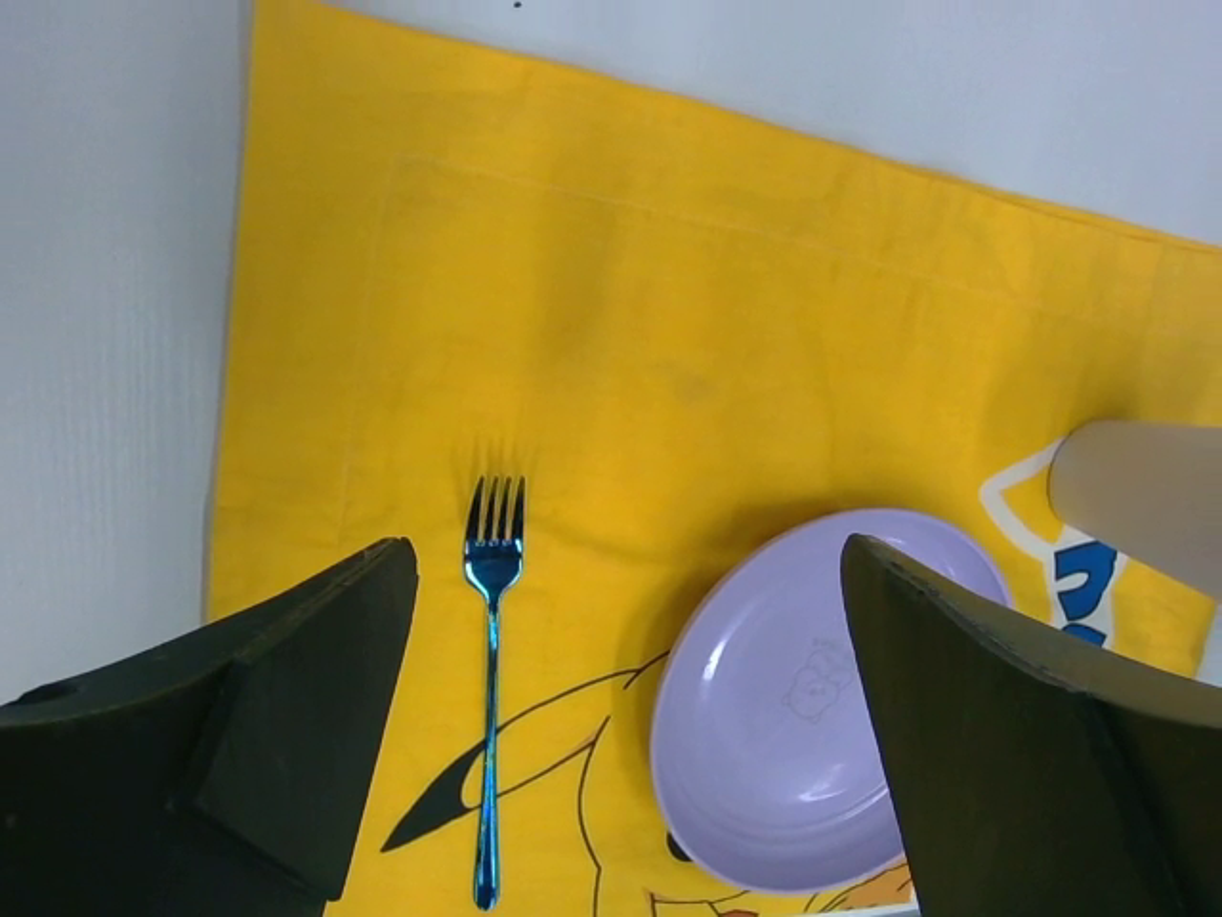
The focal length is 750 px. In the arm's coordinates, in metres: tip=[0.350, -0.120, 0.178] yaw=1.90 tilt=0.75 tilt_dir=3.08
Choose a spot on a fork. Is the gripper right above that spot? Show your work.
Fork: pixel (491, 629)
Spot straight below the gripper: (499, 439)
Error right in the image ≈ -0.006 m
Error up in the image ≈ -0.080 m
Image right, in the arm's axes = (cos(yaw), sin(yaw)) = (cos(1.90), sin(1.90)) = (-0.323, 0.946)
Image up, in the arm's axes = (-sin(yaw), cos(yaw)) = (-0.946, -0.323)
Move = error right * image right + error up * image up = -0.006 * (-0.323, 0.946) + (-0.080) * (-0.946, -0.323) = (0.078, 0.020) m
New position = tip + move = (0.350, -0.120) + (0.078, 0.020) = (0.428, -0.100) m
Distance to move = sqrt(0.078^2 + 0.020^2) = 0.081 m
Lined up (within 0.02 m)? 0.081 >= 0.02, so no
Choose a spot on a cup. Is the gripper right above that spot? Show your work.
Cup: pixel (1146, 488)
Spot straight below the gripper: (499, 439)
Error right in the image ≈ 0.282 m
Error up in the image ≈ -0.031 m
Image right, in the arm's axes = (cos(yaw), sin(yaw)) = (cos(1.90), sin(1.90)) = (-0.323, 0.946)
Image up, in the arm's axes = (-sin(yaw), cos(yaw)) = (-0.946, -0.323)
Move = error right * image right + error up * image up = 0.282 * (-0.323, 0.946) + (-0.031) * (-0.946, -0.323) = (-0.062, 0.277) m
New position = tip + move = (0.350, -0.120) + (-0.062, 0.277) = (0.288, 0.157) m
Distance to move = sqrt((-0.062)^2 + 0.277^2) = 0.284 m
Lined up (within 0.02 m)? 0.284 >= 0.02, so no
